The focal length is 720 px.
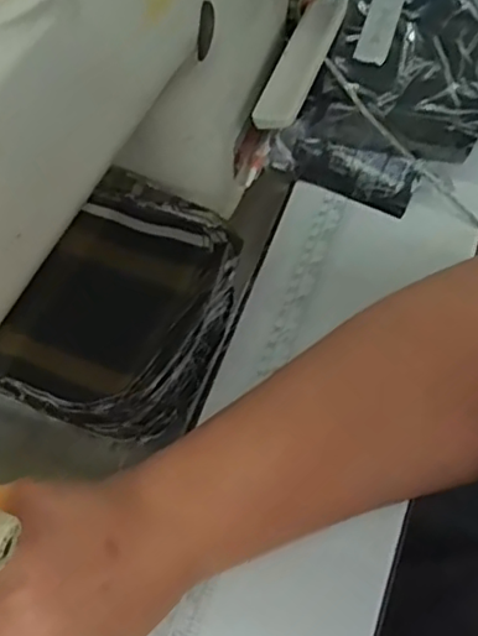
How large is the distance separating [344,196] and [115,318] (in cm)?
17.8

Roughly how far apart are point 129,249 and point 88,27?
0.15 meters

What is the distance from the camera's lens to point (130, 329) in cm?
35.5

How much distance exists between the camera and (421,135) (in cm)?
42.7

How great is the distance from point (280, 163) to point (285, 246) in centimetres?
5.8

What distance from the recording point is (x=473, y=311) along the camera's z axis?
1.070 ft

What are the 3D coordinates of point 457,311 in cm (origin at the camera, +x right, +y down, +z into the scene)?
(9.5, -0.2, 32.7)

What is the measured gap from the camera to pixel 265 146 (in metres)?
0.46

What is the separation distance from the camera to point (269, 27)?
1.432ft

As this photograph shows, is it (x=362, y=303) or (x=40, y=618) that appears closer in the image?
(x=40, y=618)

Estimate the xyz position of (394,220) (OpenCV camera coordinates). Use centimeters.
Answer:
(9.3, -5.8, 45.4)

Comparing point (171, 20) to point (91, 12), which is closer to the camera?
point (91, 12)

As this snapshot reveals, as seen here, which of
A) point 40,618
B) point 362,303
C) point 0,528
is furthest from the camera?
point 362,303

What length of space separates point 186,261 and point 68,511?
0.471ft

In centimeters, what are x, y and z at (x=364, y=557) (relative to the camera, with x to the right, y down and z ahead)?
(6.0, 11.5, 34.1)

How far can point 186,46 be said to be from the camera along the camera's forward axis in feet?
1.05

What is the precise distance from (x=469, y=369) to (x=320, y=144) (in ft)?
0.61

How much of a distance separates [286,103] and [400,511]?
0.22 m

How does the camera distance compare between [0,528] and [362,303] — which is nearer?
[0,528]

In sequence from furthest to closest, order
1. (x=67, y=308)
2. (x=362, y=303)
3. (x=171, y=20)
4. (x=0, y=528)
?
(x=362, y=303), (x=67, y=308), (x=171, y=20), (x=0, y=528)

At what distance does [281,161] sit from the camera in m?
0.46

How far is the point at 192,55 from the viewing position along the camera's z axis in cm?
32.3

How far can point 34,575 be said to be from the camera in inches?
10.23
